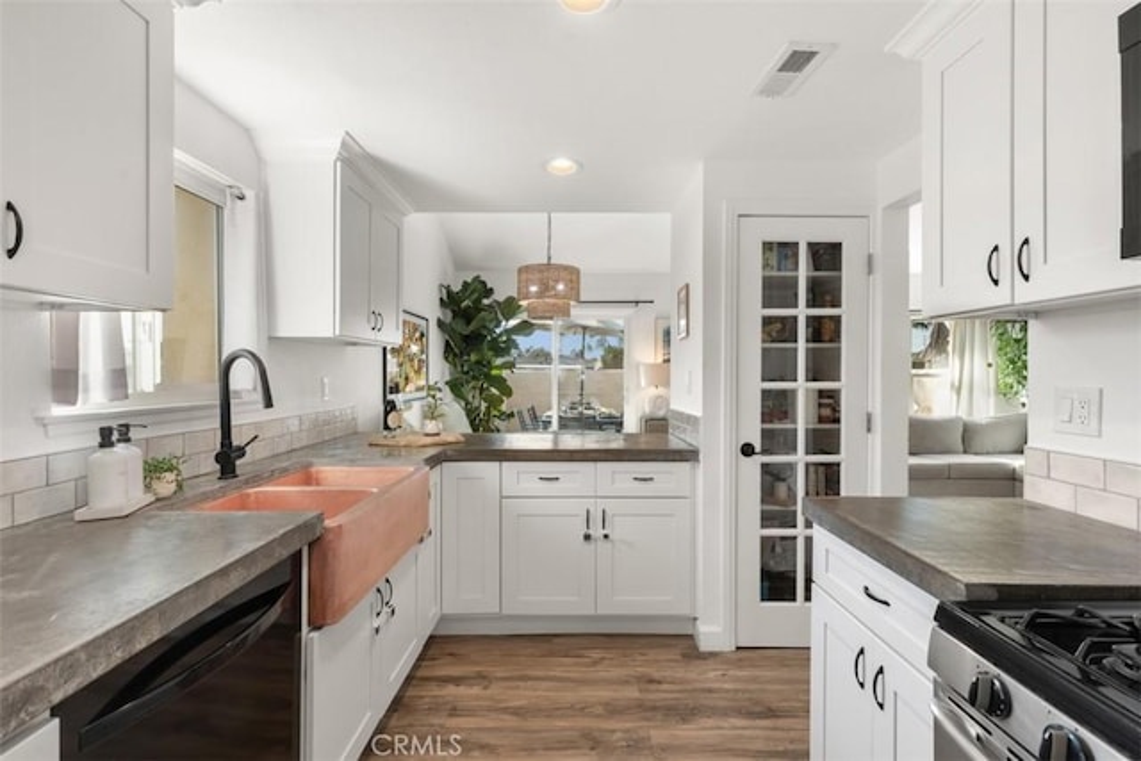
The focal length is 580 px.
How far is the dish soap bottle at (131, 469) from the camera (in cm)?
149.1
